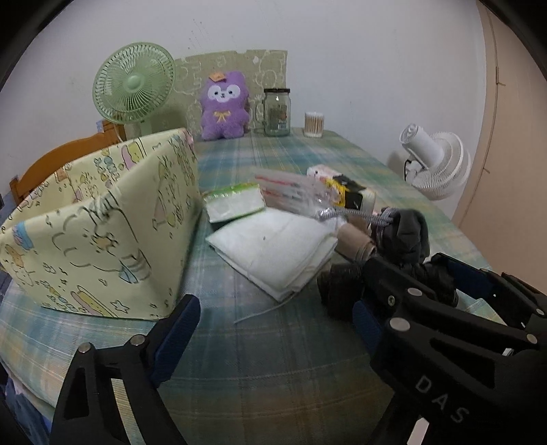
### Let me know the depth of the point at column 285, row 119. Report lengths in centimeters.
The point at column 285, row 119 sits about 50.0 cm away.

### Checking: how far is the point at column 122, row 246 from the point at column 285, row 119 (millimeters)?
About 540 mm, straight-line.

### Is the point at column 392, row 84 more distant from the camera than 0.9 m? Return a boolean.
false

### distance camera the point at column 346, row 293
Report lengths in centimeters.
Estimated at 11.7 cm.

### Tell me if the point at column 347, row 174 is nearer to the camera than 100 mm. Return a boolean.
false

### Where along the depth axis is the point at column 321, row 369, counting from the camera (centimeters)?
Maybe 10.6 cm.

